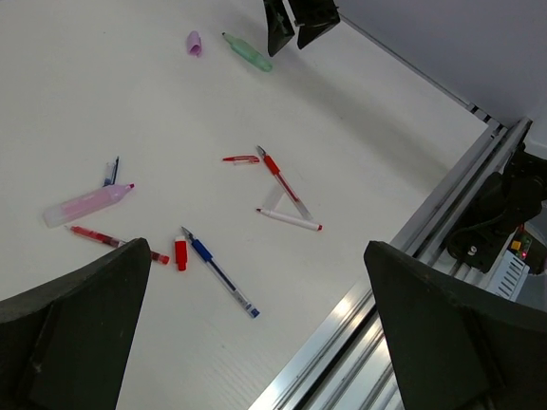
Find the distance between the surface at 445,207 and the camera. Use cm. 56.9
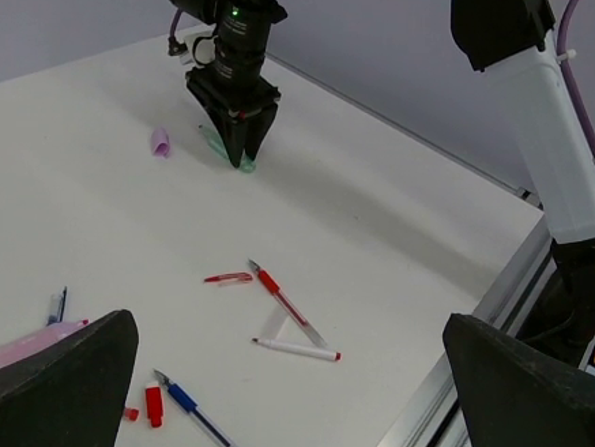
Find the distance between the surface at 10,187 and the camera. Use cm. 61.4
